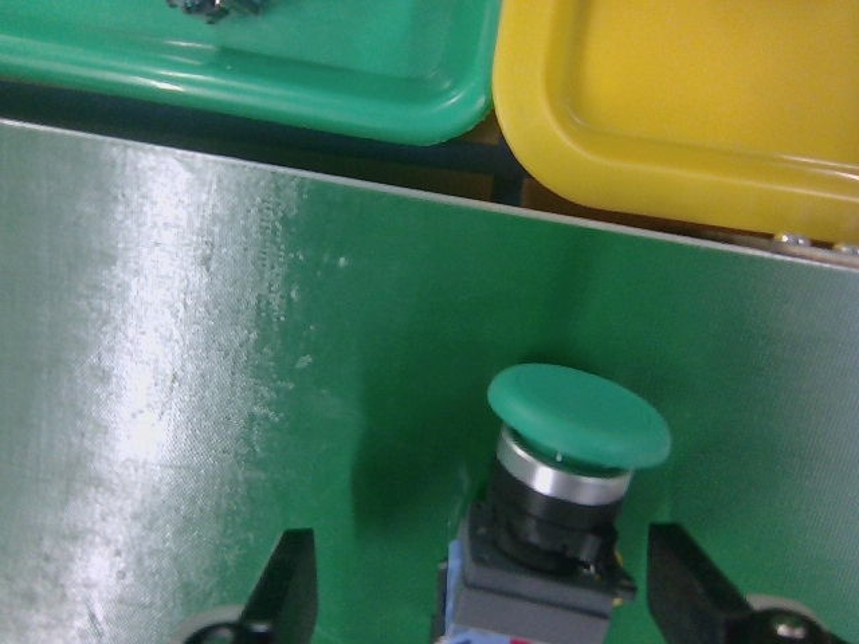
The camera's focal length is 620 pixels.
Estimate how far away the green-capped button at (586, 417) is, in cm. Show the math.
True span ~ 3.9 cm
Opposite edges: (488, 397), (668, 435)
Span in pixels = sqrt((668 - 488)**2 + (435 - 397)**2) = 184 px
Depth = focal length * true span / span in pixels = 620 * 3.9 / 184 = 13.1 cm
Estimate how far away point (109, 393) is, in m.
0.155
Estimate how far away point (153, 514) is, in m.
0.161
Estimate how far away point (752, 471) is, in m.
0.154
